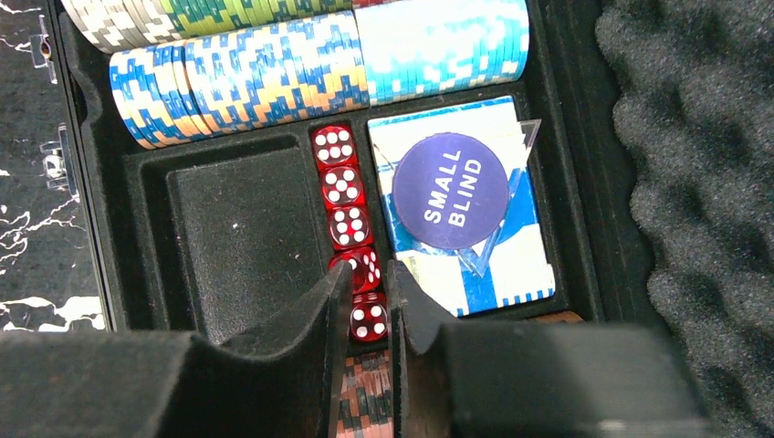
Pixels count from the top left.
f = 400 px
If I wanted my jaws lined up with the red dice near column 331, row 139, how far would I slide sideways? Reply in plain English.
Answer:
The left/right displacement of the red dice near column 331, row 139 relative to the tool tip is 1.5 centimetres to the left.
